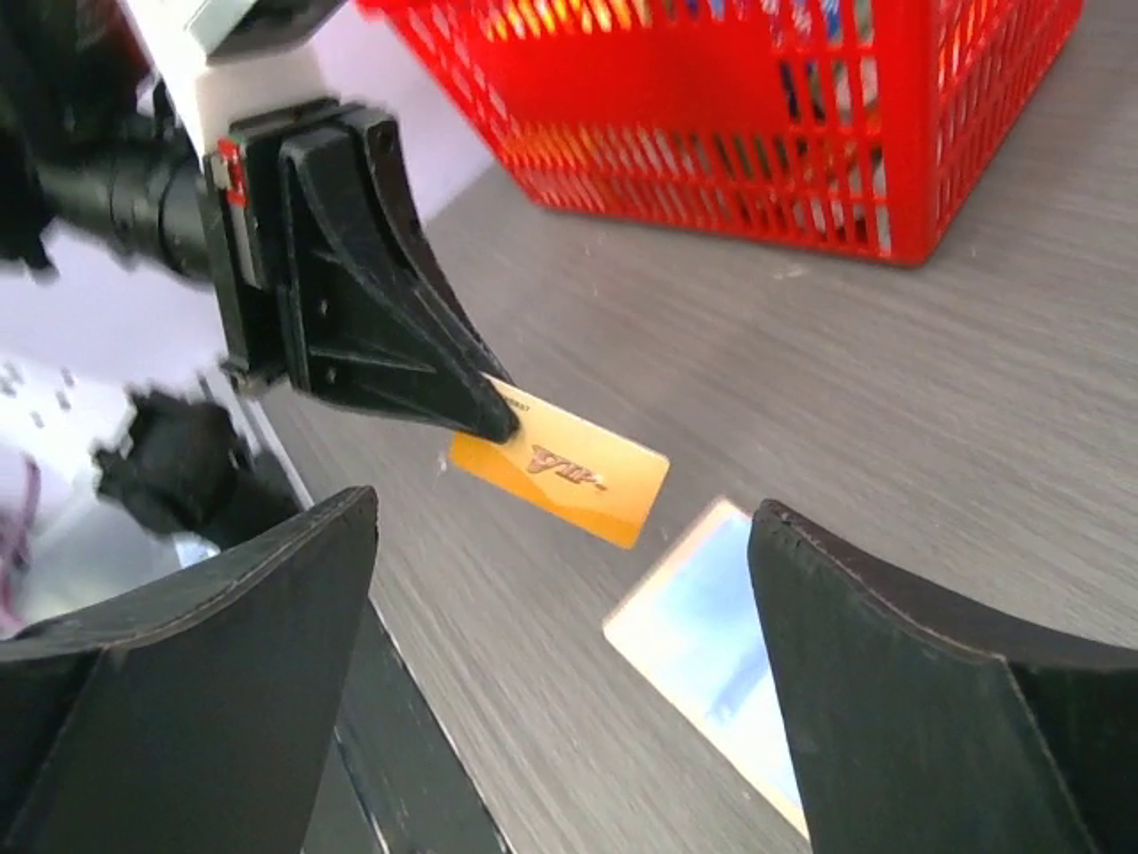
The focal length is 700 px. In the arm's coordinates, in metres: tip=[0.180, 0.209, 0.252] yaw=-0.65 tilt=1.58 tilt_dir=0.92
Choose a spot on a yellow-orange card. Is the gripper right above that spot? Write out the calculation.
Yellow-orange card: at (562, 463)
Going straight down, the gripper lands at: (798, 773)
Gap right in the image ≈ -0.037 m
Gap up in the image ≈ 0.076 m
Image right, in the arm's axes = (cos(yaw), sin(yaw)) = (cos(-0.65), sin(-0.65)) = (0.796, -0.605)
Image up, in the arm's axes = (-sin(yaw), cos(yaw)) = (0.605, 0.796)
Move = gap right · image right + gap up · image up = -0.037 · (0.796, -0.605) + 0.076 · (0.605, 0.796) = (0.017, 0.083) m
Target = tip + move = (0.180, 0.209) + (0.017, 0.083) = (0.197, 0.292) m
Length of the move = √(0.017² + 0.083²) = 0.085 m
Lined up (within 0.02 m)? 0.085 ≥ 0.02, so no
